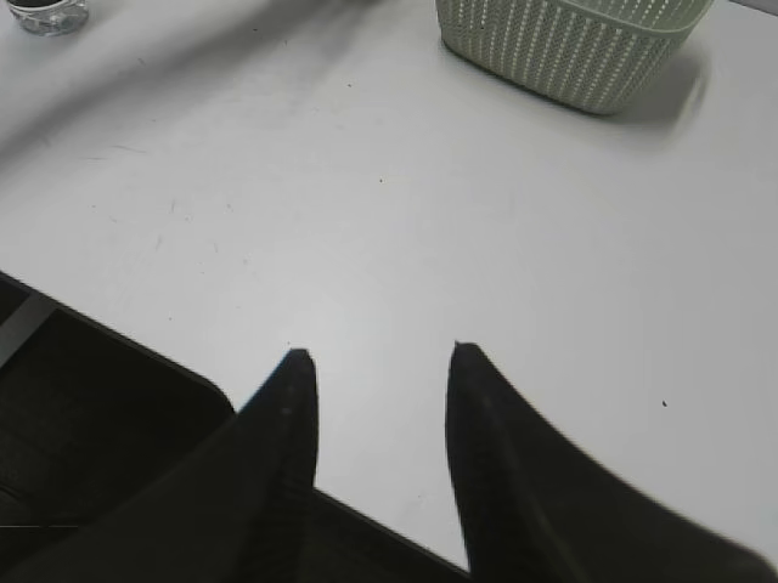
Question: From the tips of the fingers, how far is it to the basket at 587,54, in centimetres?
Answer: 38.8 cm

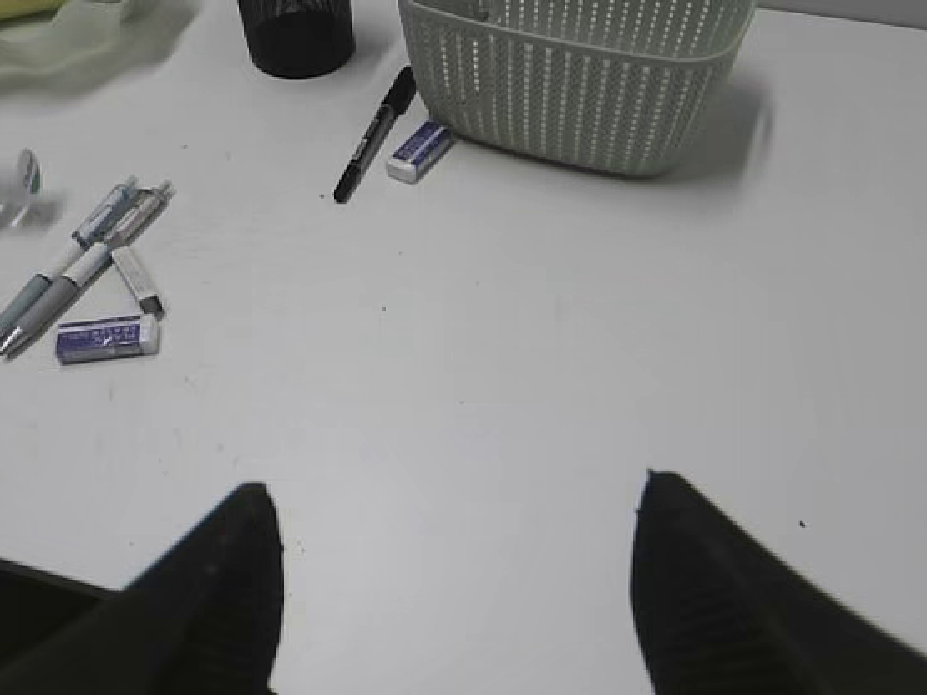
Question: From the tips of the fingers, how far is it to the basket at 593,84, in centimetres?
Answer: 39.2 cm

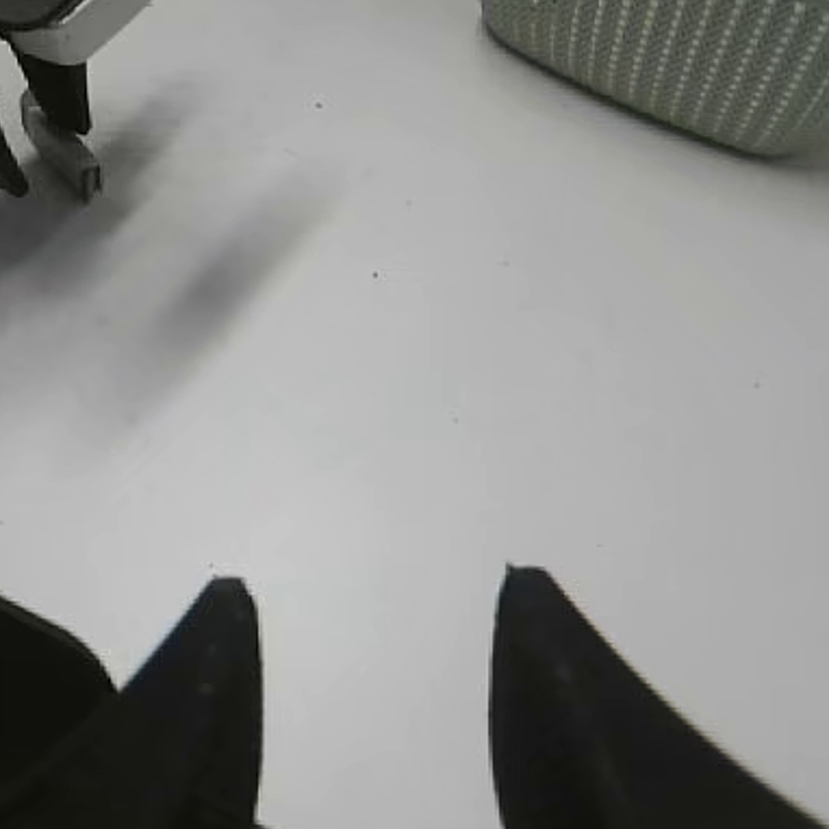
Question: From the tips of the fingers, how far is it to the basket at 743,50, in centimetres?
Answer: 38.9 cm

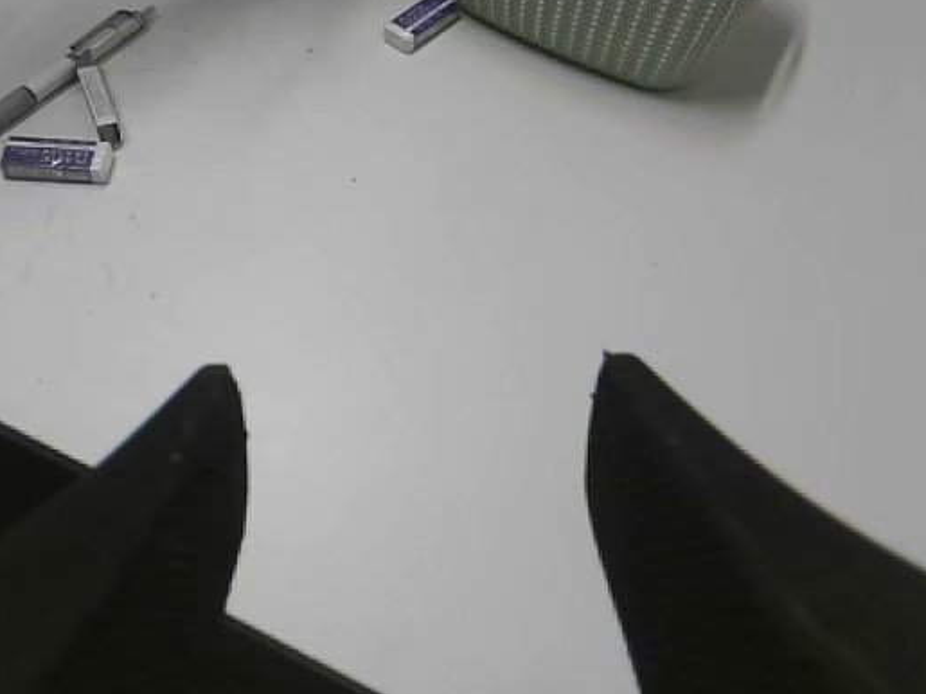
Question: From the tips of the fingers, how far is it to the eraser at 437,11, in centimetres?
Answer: 43.7 cm

